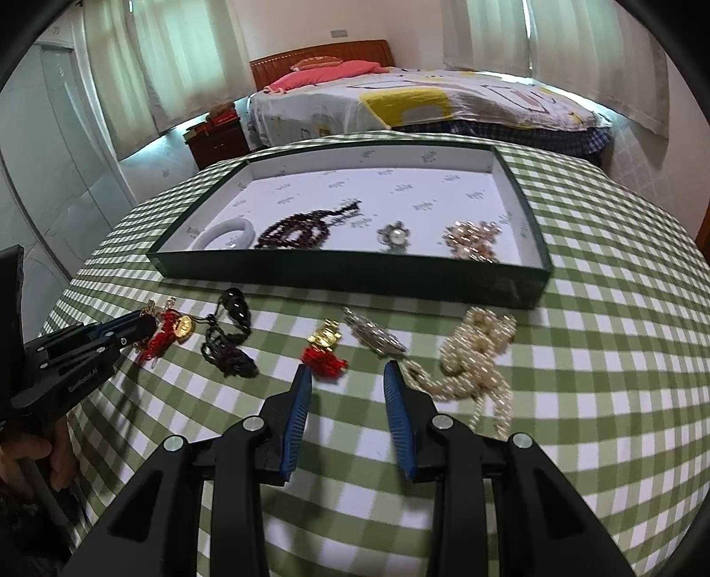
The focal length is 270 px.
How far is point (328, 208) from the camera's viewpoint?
0.251 meters

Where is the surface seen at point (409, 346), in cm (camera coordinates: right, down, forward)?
(3.5, 2.3, 14.4)

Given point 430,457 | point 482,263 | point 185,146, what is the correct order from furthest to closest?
point 185,146 > point 482,263 > point 430,457

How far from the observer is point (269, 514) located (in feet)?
0.316

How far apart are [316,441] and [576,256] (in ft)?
0.762

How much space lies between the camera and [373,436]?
4.59 inches

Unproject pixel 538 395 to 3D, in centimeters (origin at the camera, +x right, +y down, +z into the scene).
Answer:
(9.9, 4.6, 10.9)

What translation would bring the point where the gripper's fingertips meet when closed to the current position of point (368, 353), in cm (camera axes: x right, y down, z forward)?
(1.1, -1.0, 1.7)

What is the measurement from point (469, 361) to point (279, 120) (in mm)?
1293

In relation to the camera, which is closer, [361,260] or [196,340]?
[361,260]

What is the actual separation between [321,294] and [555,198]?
0.900ft

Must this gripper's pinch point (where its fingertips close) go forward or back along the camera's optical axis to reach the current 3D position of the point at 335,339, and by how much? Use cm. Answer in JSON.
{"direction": "forward", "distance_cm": 2.4}

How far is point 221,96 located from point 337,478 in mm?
2579

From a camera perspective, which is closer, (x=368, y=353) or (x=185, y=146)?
(x=368, y=353)

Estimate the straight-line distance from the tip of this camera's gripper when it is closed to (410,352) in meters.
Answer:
0.037

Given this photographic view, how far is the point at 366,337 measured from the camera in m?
0.148

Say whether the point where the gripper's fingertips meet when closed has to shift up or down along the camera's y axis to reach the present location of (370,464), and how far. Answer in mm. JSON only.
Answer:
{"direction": "down", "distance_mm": 36}

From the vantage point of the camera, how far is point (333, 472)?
0.353ft

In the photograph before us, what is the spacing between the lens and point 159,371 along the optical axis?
0.162m

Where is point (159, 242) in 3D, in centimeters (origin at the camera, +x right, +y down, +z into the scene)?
(-19.3, -6.5, 22.7)

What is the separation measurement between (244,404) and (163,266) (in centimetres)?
17.3

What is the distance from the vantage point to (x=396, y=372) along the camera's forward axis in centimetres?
10.8

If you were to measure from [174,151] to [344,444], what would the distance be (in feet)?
8.818

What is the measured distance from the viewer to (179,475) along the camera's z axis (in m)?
0.052

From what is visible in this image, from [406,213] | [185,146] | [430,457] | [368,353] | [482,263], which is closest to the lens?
[430,457]

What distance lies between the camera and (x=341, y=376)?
0.460 ft

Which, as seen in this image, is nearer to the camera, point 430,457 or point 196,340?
point 430,457
